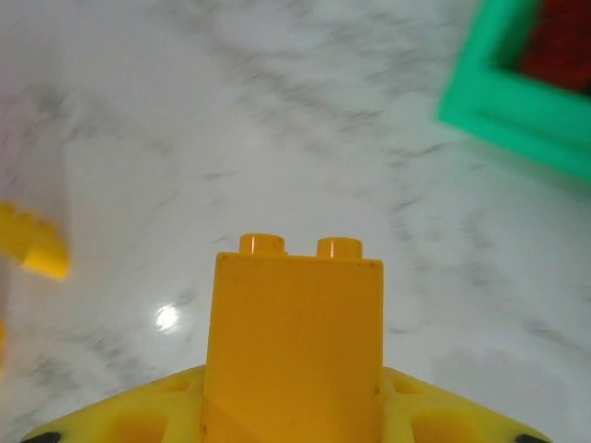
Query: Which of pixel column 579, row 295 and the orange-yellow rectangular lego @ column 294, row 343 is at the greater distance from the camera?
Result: For pixel column 579, row 295 versus the orange-yellow rectangular lego @ column 294, row 343, the deeper object is pixel column 579, row 295.
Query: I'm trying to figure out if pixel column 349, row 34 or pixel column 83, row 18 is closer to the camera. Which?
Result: Pixel column 349, row 34 and pixel column 83, row 18 differ in depth, and the closer of them is pixel column 349, row 34.
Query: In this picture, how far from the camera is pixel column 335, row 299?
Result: The distance between the lens and pixel column 335, row 299 is 0.076 meters.
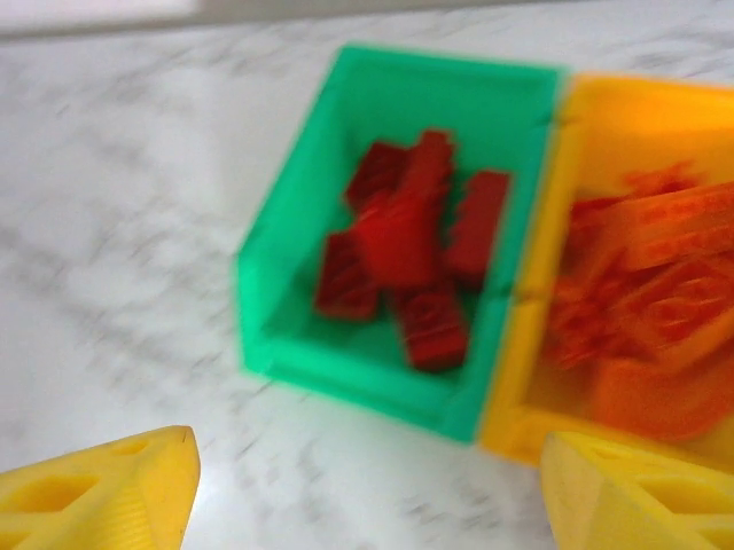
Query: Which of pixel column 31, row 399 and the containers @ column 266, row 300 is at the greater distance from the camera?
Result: For pixel column 31, row 399 versus the containers @ column 266, row 300, the deeper object is pixel column 31, row 399.
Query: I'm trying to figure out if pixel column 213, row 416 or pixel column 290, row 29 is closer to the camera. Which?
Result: Pixel column 213, row 416 and pixel column 290, row 29 differ in depth, and the closer of them is pixel column 213, row 416.
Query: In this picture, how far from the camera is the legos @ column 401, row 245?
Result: The distance between the lens and the legos @ column 401, row 245 is 0.225 meters.
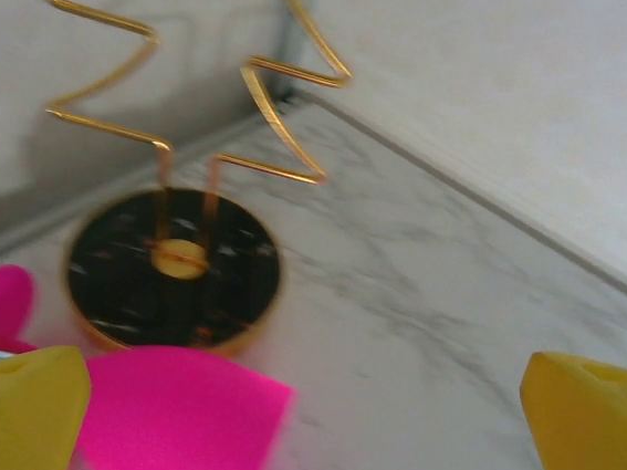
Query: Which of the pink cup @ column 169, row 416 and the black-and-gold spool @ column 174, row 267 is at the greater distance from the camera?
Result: For the pink cup @ column 169, row 416 versus the black-and-gold spool @ column 174, row 267, the deeper object is the black-and-gold spool.
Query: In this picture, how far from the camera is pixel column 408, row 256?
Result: The distance between the lens and pixel column 408, row 256 is 0.407 meters.
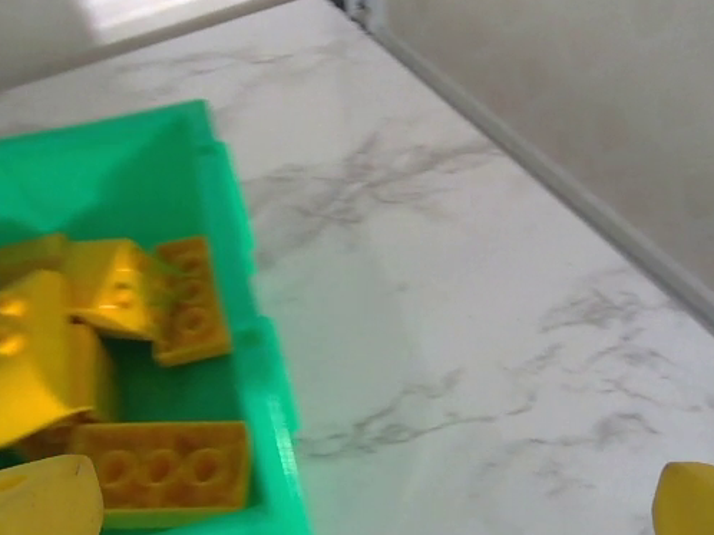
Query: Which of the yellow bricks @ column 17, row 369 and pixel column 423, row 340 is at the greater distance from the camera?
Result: For the yellow bricks @ column 17, row 369 versus pixel column 423, row 340, the deeper object is pixel column 423, row 340.
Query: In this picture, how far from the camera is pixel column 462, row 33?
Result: The distance between the lens and pixel column 462, row 33 is 0.412 meters.
